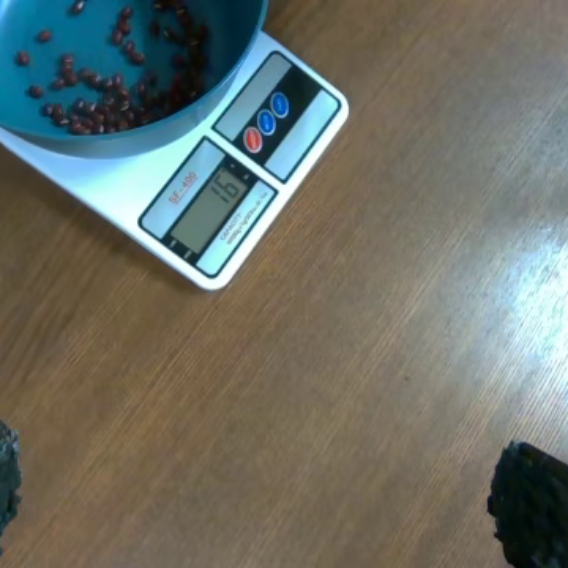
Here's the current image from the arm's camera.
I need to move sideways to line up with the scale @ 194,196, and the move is 4.1 cm to the left.
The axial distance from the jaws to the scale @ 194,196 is 22.3 cm.
